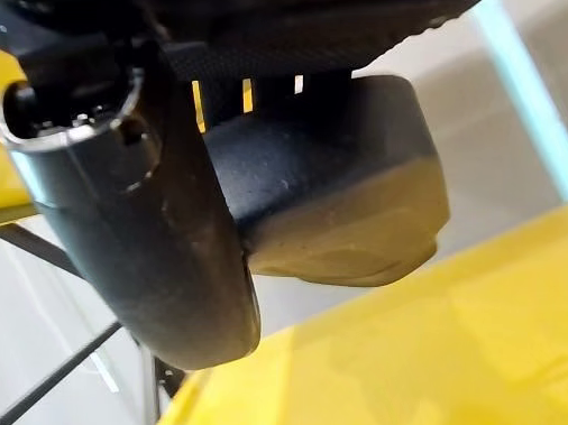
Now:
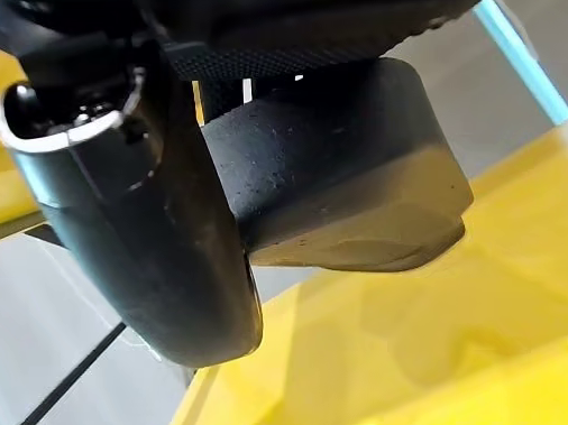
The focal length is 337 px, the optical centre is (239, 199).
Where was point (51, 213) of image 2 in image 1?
on the gripper
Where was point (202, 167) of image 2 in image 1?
on the gripper
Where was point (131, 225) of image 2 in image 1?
on the gripper
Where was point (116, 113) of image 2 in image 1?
moved
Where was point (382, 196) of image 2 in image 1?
moved
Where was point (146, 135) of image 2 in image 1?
on the gripper
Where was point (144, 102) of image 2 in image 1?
on the gripper
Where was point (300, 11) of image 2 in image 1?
on the gripper
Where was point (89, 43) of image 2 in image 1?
on the gripper
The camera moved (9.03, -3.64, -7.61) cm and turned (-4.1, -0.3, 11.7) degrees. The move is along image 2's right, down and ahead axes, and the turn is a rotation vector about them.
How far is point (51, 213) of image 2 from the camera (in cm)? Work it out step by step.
In image 1: it moves with the camera, so can't triangulate
Estimated depth: about 6.4 cm
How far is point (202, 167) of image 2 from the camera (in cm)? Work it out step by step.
In image 1: it moves with the camera, so can't triangulate
Estimated depth: about 7.2 cm
